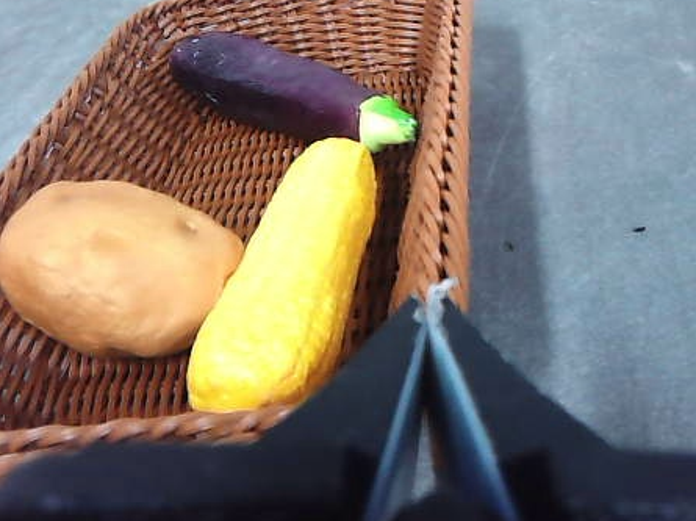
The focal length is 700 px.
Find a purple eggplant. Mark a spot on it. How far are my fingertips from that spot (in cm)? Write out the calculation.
Where the fingertips would meet: pixel (435, 310), depth ≈ 13.4 cm
Purple eggplant: pixel (265, 86), depth ≈ 33.9 cm
Forward = object depth - fingertip depth = 33.9 - 13.4 = 20.5 cm
Right of the fingertips ≈ -8.2 cm
Down from the fingertips ≈ -6.8 cm
Total distance = sqrt(forward^2 + right^2 + down^2) = sqrt(20.5^2 + (-8.2)^2 + (-6.8)^2) = 23.1 cm
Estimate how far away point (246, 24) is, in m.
0.398
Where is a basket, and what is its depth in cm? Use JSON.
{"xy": [11, 395], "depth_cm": 24.8}
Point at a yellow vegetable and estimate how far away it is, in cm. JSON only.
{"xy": [269, 340], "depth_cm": 20.7}
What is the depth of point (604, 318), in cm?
25.3
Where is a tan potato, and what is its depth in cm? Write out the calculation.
Pixel: (113, 266)
Opposite edges: (71, 344), (148, 191)
Apparent size = sqrt((148 - 71)^2 + (344 - 191)^2) = 171 px
Physical size ≈ 5.7 cm
Depth = focal length * physical size / apparent size = 700 * 5.7 / 171 = 23.3 cm
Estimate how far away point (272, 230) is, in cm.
24.4
